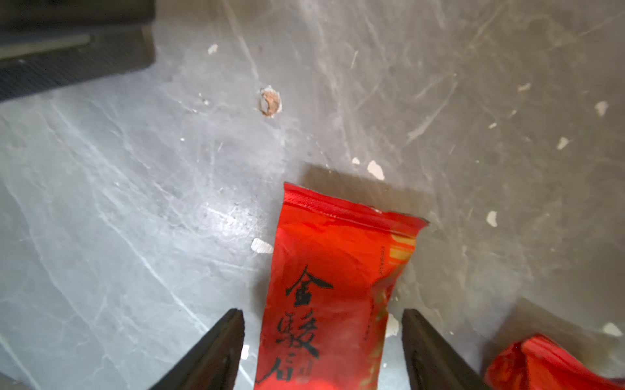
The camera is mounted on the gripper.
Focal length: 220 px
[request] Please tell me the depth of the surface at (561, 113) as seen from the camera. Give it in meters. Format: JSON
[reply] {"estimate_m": 0.089}
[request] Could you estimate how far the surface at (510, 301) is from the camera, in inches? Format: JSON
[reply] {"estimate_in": 4.1}
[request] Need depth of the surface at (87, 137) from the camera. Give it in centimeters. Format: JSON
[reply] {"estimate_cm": 9.6}
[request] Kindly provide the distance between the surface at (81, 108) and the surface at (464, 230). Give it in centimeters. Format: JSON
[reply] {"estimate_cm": 17.5}
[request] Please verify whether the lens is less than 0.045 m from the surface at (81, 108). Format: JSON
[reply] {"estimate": false}
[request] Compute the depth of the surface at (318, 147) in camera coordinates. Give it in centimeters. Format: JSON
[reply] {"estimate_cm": 9.4}
